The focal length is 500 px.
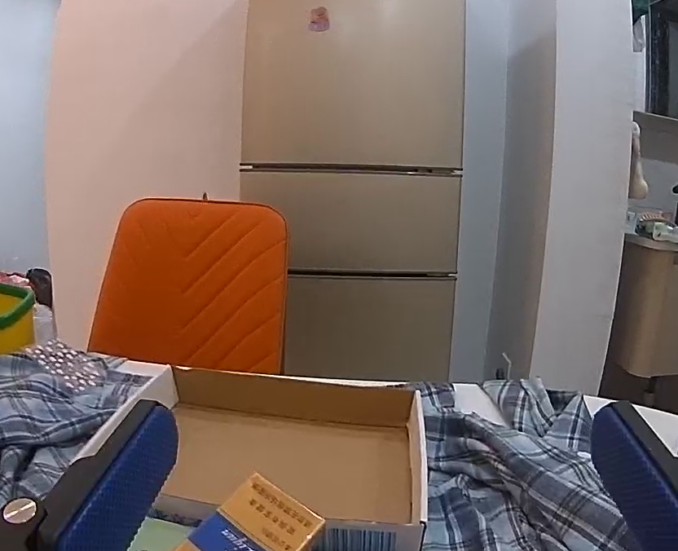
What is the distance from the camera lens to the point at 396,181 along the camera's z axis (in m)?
1.123

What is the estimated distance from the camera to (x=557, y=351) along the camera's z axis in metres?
1.274

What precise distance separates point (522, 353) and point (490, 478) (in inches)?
42.59

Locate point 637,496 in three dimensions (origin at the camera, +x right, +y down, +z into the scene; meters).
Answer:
(0.057, 0.044, 0.078)

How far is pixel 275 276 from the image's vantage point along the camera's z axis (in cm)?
72.9

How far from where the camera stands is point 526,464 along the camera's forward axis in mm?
330

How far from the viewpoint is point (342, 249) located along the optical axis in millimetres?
1161

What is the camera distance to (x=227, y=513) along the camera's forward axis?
0.253 metres

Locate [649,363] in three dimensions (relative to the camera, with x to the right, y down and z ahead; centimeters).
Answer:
(91.4, 27.2, 126.4)

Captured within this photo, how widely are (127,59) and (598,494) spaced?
183.8cm

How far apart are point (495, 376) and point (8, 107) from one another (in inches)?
127.80

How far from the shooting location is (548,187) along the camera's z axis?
1198 mm

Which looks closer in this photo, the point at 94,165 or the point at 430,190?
the point at 430,190

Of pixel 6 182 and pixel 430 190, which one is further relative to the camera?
pixel 6 182

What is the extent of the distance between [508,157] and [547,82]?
371mm

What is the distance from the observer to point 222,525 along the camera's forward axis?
0.811 ft

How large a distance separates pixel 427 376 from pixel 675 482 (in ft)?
3.892

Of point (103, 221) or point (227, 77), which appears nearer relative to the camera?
point (227, 77)

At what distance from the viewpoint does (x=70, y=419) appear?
41.0cm

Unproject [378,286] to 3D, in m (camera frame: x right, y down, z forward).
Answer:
(0.093, 0.026, 1.175)

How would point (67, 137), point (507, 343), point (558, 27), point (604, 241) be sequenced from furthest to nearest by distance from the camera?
point (67, 137)
point (507, 343)
point (604, 241)
point (558, 27)

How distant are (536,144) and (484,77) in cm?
41.8

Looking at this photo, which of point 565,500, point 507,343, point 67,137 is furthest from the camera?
point 67,137
